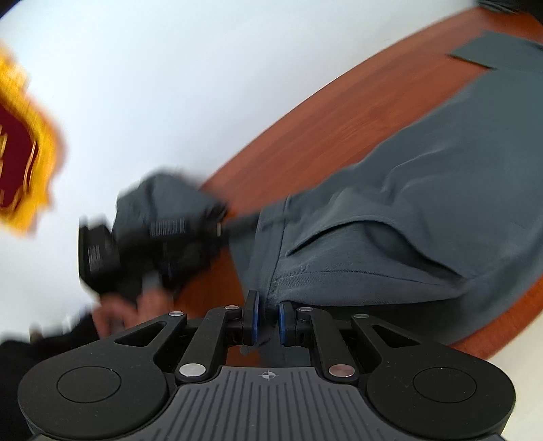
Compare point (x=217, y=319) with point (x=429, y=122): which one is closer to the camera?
Point (x=217, y=319).
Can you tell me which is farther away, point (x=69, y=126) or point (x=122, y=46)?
Point (x=69, y=126).
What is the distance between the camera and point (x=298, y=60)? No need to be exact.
Roughly 56 cm.
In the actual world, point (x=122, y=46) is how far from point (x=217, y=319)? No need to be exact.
Roughly 72 cm.
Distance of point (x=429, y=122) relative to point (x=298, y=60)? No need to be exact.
Roughly 46 cm.
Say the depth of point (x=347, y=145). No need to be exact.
Roughly 43 cm.
